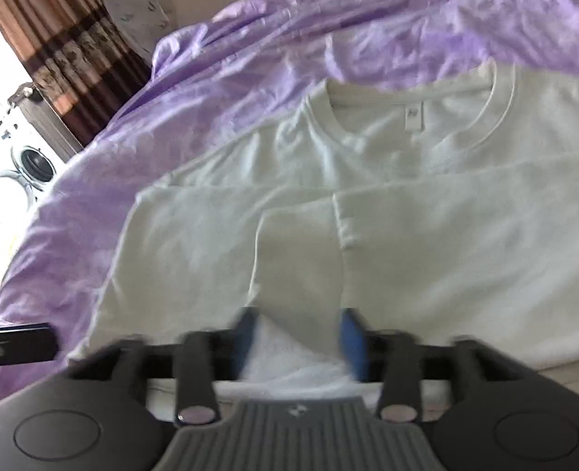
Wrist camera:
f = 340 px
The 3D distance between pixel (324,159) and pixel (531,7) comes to 405 millimetres.
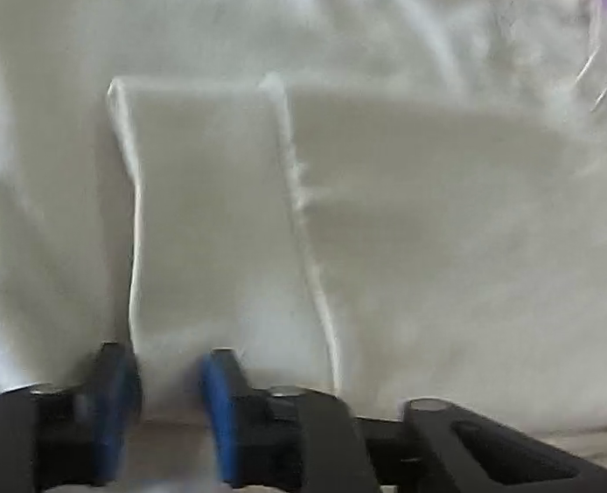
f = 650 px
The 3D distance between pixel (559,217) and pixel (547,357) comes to 73 millimetres.
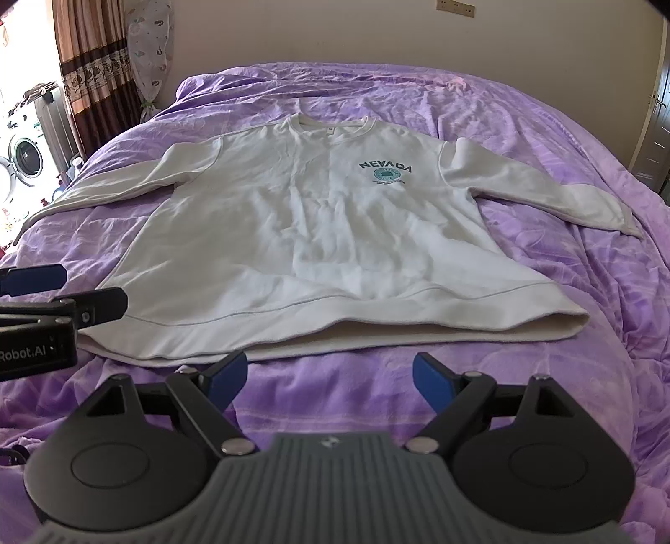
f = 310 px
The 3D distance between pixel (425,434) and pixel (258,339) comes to 180 millimetres.
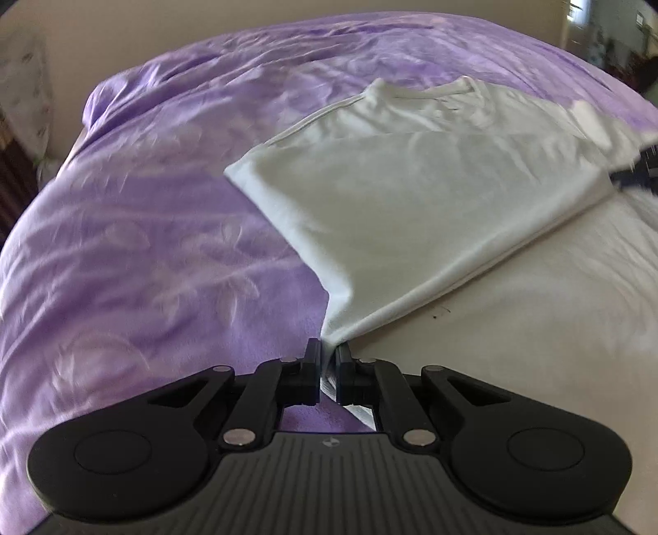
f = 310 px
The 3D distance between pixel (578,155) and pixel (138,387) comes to 486 millimetres.
